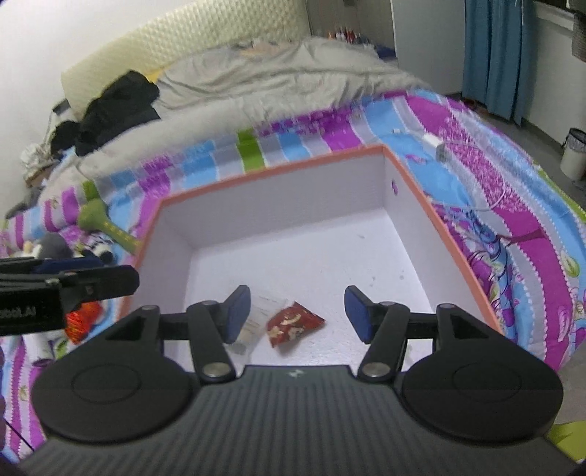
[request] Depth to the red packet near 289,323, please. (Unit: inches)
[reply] 11.4 inches.
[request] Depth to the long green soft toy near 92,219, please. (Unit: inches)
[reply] 21.0 inches.
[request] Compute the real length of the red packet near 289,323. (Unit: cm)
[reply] 5.6 centimeters.
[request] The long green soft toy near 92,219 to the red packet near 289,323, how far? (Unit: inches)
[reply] 22.4 inches.
